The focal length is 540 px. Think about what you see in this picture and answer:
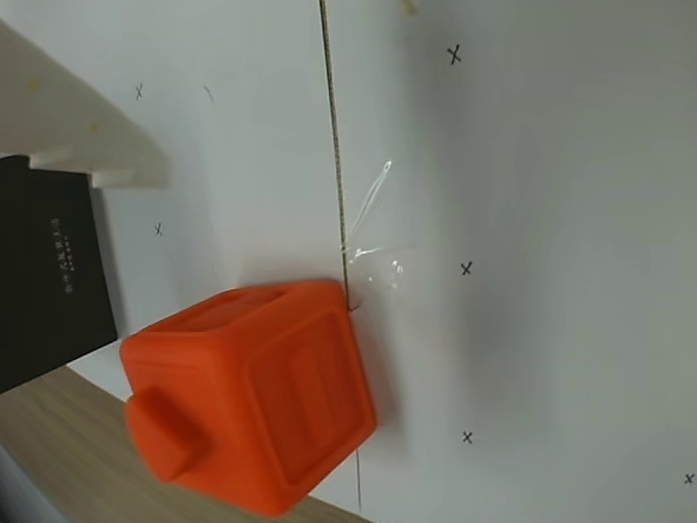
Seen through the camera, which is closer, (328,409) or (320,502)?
(328,409)

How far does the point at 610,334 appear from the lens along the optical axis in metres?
0.099

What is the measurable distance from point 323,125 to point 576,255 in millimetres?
63

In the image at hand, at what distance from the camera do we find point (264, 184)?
0.452ft

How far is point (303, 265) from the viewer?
0.138 meters

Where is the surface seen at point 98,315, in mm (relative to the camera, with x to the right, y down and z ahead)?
(-102, 23, 201)

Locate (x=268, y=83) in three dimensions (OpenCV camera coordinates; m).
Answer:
(-0.020, -0.044, 0.127)

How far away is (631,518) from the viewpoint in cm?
10.5

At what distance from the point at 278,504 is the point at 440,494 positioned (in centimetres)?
5.0

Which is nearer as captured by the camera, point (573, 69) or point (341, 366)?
point (573, 69)

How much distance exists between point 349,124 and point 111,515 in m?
0.334

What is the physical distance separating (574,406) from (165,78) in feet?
0.465

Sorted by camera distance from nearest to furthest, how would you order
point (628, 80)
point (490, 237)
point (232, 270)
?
point (628, 80), point (490, 237), point (232, 270)

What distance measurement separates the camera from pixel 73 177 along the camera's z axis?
0.604 feet

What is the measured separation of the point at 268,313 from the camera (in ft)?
0.380

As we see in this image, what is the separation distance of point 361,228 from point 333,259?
1.2 cm

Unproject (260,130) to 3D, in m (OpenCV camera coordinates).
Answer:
(-0.022, -0.033, 0.133)

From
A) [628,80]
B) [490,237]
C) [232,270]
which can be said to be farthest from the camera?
[232,270]

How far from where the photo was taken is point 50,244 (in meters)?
0.179

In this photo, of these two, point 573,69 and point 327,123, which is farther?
point 327,123

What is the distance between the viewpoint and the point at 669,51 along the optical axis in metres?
0.076

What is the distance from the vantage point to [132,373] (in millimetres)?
123

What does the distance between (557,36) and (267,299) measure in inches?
3.44
